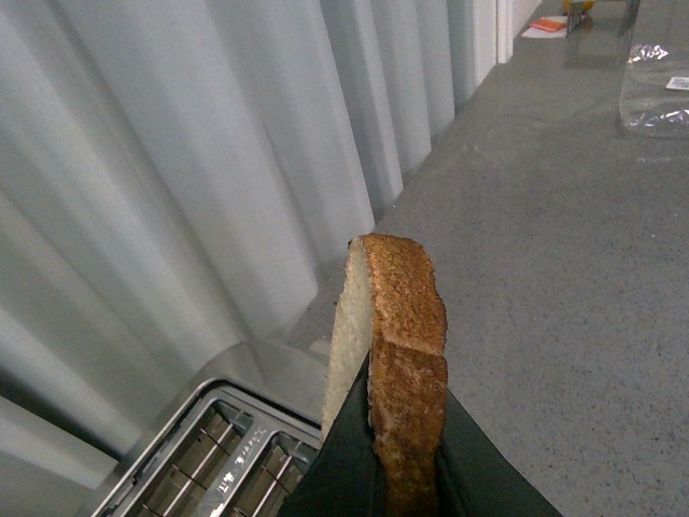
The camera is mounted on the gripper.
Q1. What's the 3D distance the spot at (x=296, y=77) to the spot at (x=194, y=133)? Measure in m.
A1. 0.147 m.

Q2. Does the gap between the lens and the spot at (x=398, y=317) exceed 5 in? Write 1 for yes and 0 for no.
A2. 0

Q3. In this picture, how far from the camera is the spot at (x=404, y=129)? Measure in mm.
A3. 706 mm.

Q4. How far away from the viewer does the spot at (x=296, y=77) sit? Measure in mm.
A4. 479 mm.

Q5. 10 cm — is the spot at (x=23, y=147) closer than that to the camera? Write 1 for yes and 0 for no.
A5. 0

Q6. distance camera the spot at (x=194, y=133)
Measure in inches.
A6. 15.7 in.

